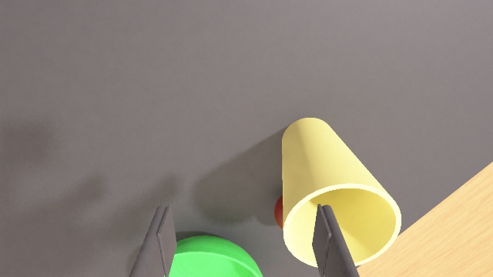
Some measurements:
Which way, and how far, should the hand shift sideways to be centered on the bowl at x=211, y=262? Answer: left 0.040m
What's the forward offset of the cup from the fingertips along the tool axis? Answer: about 0.047m
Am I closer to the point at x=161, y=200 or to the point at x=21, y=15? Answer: the point at x=161, y=200
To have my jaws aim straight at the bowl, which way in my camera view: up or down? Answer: down
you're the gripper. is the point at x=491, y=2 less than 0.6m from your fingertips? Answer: yep
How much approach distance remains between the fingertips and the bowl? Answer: about 0.144m
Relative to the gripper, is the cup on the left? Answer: nope
